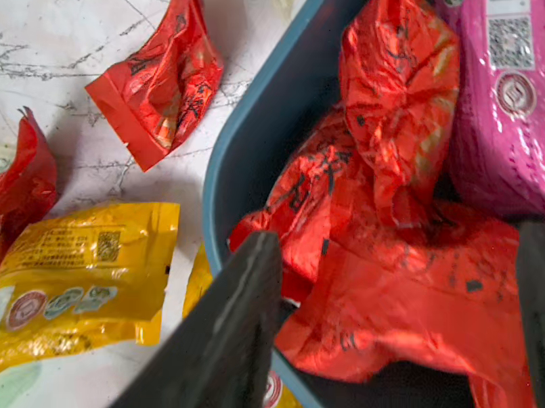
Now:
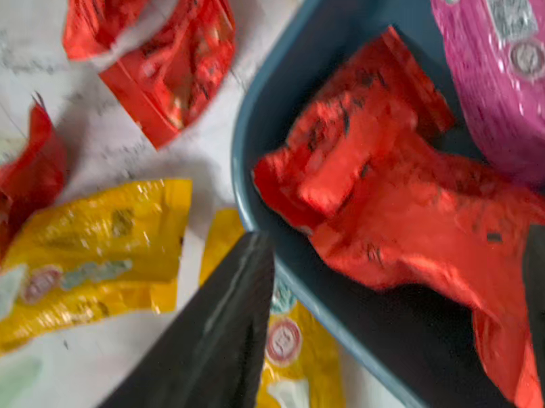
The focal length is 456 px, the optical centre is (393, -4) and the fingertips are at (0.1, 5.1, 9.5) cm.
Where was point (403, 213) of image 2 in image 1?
[373, 285]
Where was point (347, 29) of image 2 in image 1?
[340, 57]
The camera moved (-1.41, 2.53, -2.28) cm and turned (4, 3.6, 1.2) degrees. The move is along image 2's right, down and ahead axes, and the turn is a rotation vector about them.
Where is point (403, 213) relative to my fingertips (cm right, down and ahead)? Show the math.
Same point in image 1: (373, 285)
Lens distortion: small
With the camera's turn undone = (373, 285) rotated by (-4, -3.6, -1.2) degrees = (349, 334)
Shift in y = 334 - 213 = 121 px
Pixels from centre = 334 - (-4) = 338 px
Depth = (focal length * move down - pixels from centre * move ahead) / shift = (456 * 2.53 - 338 * (-2.28)) / 121 = (1153.68 - (-770.64)) / 121 = 1924.32 / 121 = 15.9 cm
Right of the camera: about 0.4 cm
Down from the camera: about 7.1 cm
From the fingertips = (right, down, depth) - fingertips = (0.4, 7.1, 15.9) - (0.1, 5.1, 9.5) = (0.3, 2.0, 6.4) cm
Between the fingers? no
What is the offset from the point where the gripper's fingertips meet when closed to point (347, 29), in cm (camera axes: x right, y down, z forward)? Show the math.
Same point in image 1: (340, 57)
Lens distortion: small
With the camera's turn undone = (340, 57) rotated by (-4, -3.6, -1.2) degrees = (312, 92)
Shift in y = 92 - 29 = 63 px
Pixels from centre = 92 - (-4) = 96 px
Depth = (focal length * move down - pixels from centre * move ahead) / shift = (456 * 2.53 - 96 * (-2.28)) / 63 = (1153.68 - (-218.88)) / 63 = 1372.56 / 63 = 21.8 cm
Right of the camera = (x - centre x) * depth / focal length = (347 - 393) * 21.8 / 456 = -2.2 cm
Down from the camera = (y - centre y) * depth / focal length = (29 - (-4)) * 21.8 / 456 = 1.6 cm
From the fingertips = (right, down, depth) - fingertips = (-2.2, 1.6, 21.8) - (0.1, 5.1, 9.5) = (-2.3, -3.5, 12.3) cm
Between the fingers? no
